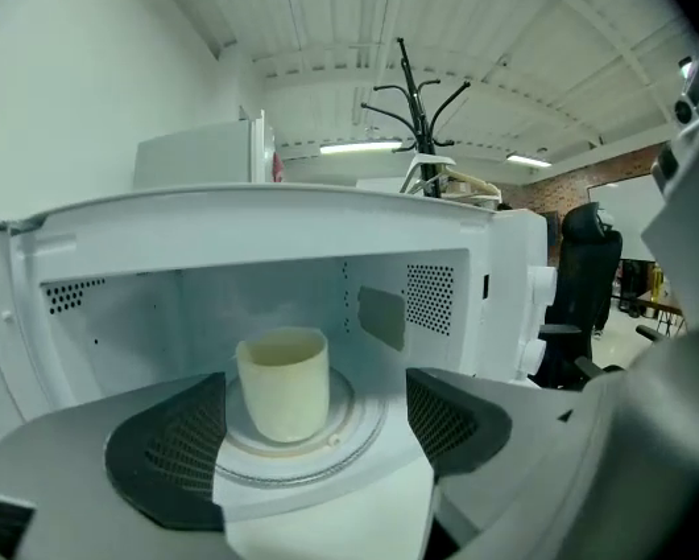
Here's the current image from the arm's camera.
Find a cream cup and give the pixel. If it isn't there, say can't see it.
285,383
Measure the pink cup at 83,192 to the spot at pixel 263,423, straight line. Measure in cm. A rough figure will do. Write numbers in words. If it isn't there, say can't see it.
can't see it
